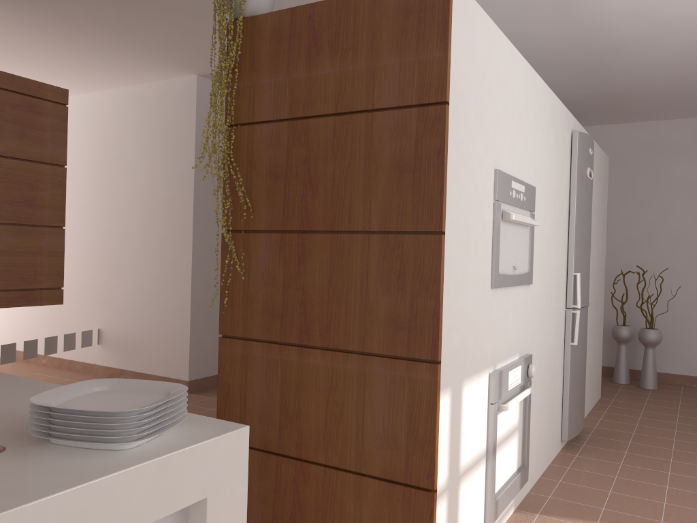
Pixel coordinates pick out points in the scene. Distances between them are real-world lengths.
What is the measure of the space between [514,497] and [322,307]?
4.24ft

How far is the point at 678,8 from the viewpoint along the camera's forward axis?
3.24 m

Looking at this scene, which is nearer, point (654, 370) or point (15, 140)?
point (15, 140)

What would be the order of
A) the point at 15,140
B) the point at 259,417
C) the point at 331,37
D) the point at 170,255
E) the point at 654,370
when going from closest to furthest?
the point at 331,37, the point at 259,417, the point at 15,140, the point at 170,255, the point at 654,370

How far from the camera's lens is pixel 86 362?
5367 millimetres

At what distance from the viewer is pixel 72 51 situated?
4247mm

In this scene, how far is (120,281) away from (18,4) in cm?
236

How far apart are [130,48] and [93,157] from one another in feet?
4.99

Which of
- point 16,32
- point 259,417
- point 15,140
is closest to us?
point 259,417

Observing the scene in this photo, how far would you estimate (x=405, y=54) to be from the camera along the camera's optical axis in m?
1.92

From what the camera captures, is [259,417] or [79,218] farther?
[79,218]

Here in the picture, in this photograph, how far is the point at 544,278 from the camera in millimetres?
3093

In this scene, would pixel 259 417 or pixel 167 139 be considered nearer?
pixel 259 417

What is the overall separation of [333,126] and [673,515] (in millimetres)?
2290

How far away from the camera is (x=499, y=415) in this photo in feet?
7.93

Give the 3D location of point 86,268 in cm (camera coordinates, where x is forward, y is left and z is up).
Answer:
(538, 233, -6)

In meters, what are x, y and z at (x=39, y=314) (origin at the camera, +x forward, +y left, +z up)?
(5.72, 2.92, -0.51)

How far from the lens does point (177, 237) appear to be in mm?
4808

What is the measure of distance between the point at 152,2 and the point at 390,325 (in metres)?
2.50

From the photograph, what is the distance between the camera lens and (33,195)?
3.21 metres

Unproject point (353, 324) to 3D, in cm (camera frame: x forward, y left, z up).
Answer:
(201, -2, -21)

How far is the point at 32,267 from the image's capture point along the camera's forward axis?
3.22 m

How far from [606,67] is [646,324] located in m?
2.47
